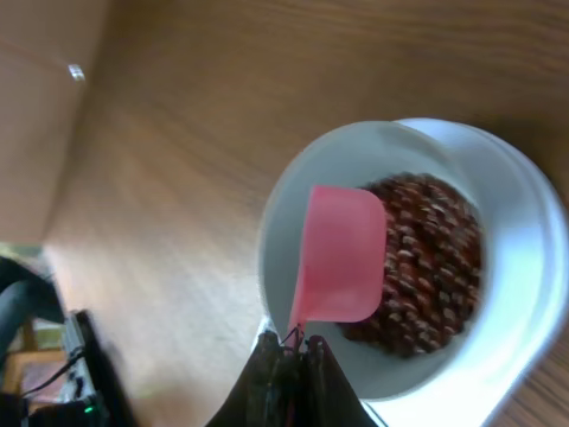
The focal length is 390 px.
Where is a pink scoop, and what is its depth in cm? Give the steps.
Pixel: (339, 285)
Edges: (333, 321), (353, 188)
Apparent span = √((353 − 333)² + (321 − 188)²) = 134 px
True span ≈ 4.3 cm
Depth = focal length × true span ÷ apparent span = 390 × 4.3 ÷ 134 = 12.5 cm
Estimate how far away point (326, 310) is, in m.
0.12
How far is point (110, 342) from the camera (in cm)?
53.5
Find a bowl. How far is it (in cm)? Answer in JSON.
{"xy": [370, 150], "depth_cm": 19.2}
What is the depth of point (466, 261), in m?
0.17
